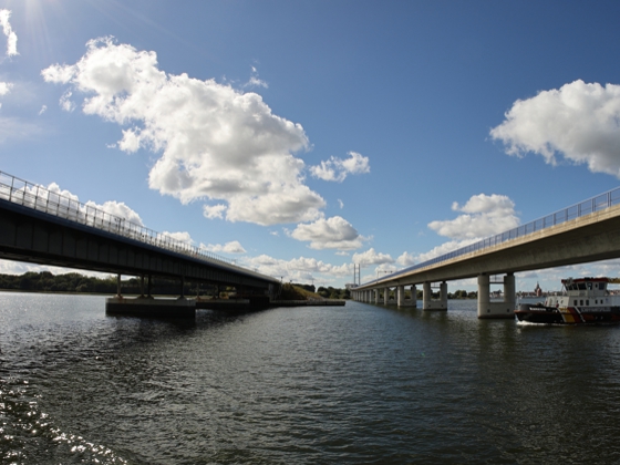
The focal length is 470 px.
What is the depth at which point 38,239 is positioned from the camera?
130 feet

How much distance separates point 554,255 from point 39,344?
48.6 metres

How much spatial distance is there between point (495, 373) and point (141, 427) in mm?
17337

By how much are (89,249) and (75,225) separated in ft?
20.3

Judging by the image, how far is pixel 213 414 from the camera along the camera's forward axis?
16654 mm

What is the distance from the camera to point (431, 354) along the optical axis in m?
31.2

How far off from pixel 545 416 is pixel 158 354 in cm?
2488

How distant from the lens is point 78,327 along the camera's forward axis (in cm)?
5472

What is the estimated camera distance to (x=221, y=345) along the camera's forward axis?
37.9 meters

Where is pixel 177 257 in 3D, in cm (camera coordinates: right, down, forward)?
(-1941, 371, 7070)

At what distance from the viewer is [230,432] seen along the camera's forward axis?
1463cm

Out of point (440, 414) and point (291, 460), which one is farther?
point (440, 414)

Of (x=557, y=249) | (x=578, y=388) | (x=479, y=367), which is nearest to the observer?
(x=578, y=388)

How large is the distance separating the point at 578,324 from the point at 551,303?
552 centimetres

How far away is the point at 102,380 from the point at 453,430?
16.8 m

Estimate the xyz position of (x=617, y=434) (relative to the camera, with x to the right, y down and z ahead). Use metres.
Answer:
(9.41, 6.18, 13.70)

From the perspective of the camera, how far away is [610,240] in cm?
3863

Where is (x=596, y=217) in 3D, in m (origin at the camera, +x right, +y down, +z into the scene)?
(22.97, -1.19, 36.01)

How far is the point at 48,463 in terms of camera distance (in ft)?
40.2

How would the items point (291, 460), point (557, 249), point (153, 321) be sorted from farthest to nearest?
1. point (153, 321)
2. point (557, 249)
3. point (291, 460)

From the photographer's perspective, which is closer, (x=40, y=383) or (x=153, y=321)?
(x=40, y=383)

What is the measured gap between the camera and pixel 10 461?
1241 cm

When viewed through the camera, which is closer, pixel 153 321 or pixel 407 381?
pixel 407 381
